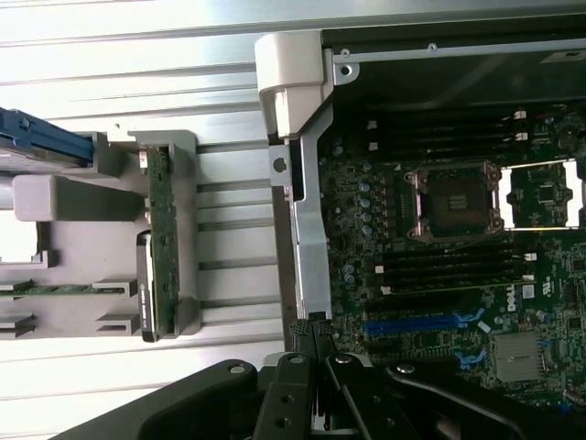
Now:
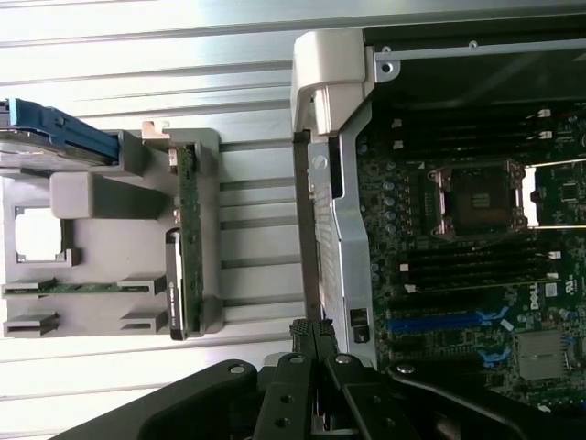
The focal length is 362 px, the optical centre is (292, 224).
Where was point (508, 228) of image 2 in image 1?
[485, 230]
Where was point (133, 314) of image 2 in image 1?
[109, 316]
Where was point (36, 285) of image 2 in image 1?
[11, 287]
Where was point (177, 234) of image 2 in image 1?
[148, 236]
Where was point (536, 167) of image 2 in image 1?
[511, 168]
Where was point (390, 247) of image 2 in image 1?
[366, 248]
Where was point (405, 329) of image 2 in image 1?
[381, 331]
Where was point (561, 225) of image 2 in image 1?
[538, 227]
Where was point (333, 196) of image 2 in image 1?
[294, 199]
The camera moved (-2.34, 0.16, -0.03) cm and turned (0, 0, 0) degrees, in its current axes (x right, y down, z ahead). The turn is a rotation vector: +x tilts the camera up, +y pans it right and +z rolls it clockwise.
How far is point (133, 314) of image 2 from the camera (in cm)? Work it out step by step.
Same point in image 1: (109, 316)
Lens distortion: small
With the camera's turn undone = (109, 316) rotated by (0, 0, 0) degrees = (109, 316)
Parallax in x = 109 - 133 = -24 px
Pixels from centre = 109 - 292 = -183 px
Depth = (focal length * move right - pixels from centre * move ahead) / parallax = (362 * (-2.34) - (-183) * (-0.03)) / (-24) = (-847.08 - 5.49) / (-24) = -852.57 / (-24) = 35.5 cm
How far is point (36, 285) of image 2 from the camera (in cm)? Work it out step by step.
Same point in image 1: (11, 287)
Lens distortion: small
With the camera's turn undone = (11, 287) rotated by (0, 0, 0) degrees = (11, 287)
Parallax in x = 11 - 36 = -25 px
Pixels from centre = 11 - 292 = -281 px
Depth = (focal length * move right - pixels from centre * move ahead) / parallax = (362 * (-2.34) - (-281) * (-0.03)) / (-25) = (-847.08 - 8.43) / (-25) = -855.51 / (-25) = 34.2 cm
